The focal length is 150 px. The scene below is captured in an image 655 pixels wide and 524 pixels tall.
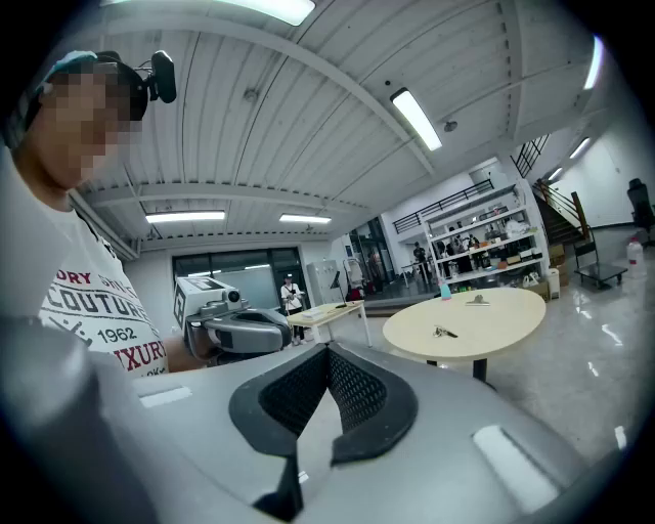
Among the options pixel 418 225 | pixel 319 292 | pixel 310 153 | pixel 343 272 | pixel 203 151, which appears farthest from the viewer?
pixel 418 225

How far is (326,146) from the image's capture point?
1466 millimetres

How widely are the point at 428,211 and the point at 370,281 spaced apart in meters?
3.75

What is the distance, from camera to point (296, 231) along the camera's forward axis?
370.7cm

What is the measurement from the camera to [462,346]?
0.39 m

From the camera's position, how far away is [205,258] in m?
2.72

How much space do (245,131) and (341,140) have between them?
0.97 metres

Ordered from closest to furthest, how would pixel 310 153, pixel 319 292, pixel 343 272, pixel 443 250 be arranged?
1. pixel 310 153
2. pixel 443 250
3. pixel 319 292
4. pixel 343 272

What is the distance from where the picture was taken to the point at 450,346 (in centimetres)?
42.2

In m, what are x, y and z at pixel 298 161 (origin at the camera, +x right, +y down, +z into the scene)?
(-0.352, -1.154, 1.575)

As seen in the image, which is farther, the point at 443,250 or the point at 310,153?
the point at 443,250

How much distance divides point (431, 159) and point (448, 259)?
1.57m

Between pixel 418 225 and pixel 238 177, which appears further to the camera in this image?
pixel 418 225

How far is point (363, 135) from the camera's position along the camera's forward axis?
138.6 cm

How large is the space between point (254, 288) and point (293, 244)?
138.6 centimetres

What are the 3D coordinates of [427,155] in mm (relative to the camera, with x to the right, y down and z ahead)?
(1434, -1560, 1769)

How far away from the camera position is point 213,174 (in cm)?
132.5

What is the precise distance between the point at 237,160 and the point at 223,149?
19.8 cm

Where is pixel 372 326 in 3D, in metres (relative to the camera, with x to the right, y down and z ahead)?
(0.758, 1.153, 2.559)

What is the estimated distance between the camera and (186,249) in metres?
2.38

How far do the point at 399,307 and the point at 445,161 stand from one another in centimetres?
279.9

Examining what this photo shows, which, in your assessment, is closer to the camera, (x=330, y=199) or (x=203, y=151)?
(x=203, y=151)

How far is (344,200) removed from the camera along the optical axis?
9.095 feet
